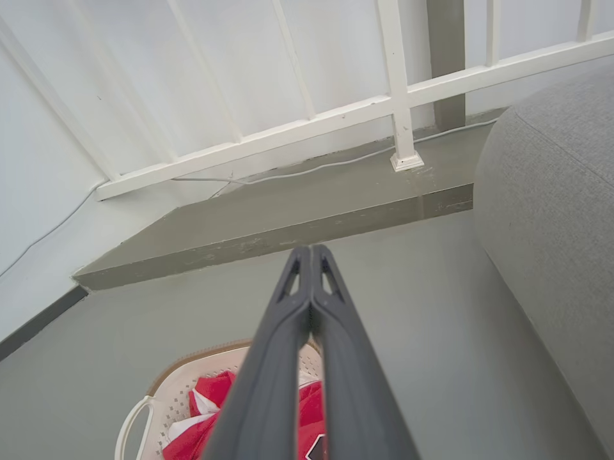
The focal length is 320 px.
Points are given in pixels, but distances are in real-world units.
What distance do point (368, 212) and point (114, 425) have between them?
0.682 m

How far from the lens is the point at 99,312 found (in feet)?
2.834

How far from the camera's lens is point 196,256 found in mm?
849

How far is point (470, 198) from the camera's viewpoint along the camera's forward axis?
72.0 centimetres

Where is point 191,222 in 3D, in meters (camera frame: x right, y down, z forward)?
(-0.352, -0.025, 0.953)

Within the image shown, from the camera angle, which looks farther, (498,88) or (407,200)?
(498,88)

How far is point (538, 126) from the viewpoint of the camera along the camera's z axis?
1.189 feet

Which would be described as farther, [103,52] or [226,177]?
[226,177]

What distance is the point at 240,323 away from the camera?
0.682 meters

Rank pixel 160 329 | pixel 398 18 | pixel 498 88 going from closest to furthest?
pixel 398 18 < pixel 160 329 < pixel 498 88

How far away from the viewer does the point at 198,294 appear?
79.0 centimetres

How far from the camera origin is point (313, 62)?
88.0cm

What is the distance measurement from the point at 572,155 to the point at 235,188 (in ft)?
2.893

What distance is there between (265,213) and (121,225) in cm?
48.0

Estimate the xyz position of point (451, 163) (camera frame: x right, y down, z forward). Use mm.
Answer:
(356, -163, 777)

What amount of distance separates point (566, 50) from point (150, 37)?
3.280 ft

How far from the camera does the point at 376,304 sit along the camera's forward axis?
614 millimetres

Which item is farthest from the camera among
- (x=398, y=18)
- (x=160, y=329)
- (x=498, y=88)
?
(x=498, y=88)

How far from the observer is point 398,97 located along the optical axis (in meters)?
0.718

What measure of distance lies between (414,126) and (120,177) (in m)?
0.878

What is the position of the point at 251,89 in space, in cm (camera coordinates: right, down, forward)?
(-16.4, -42.2, 92.8)

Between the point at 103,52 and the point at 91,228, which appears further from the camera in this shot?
the point at 91,228

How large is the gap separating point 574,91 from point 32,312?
128.7 cm
